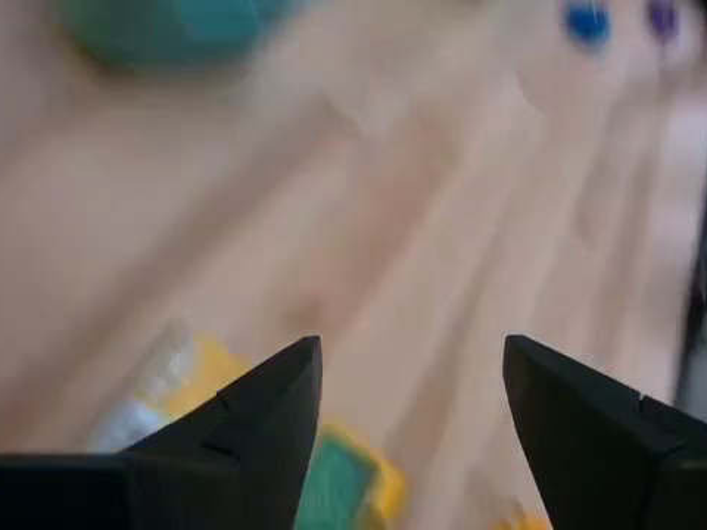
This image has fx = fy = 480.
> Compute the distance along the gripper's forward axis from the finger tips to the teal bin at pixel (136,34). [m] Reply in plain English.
Measured along the approach axis, the fingertips are short of the teal bin at pixel (136,34) by 0.088 metres.
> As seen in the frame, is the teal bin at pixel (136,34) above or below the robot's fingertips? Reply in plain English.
The teal bin at pixel (136,34) appears above the robot's fingertips in the frame.
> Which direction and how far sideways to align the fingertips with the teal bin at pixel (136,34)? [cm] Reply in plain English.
With respect to the gripper tips, the lateral displacement of the teal bin at pixel (136,34) is 9.4 centimetres left.
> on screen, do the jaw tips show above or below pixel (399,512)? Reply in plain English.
The jaw tips appear above pixel (399,512) in the picture.
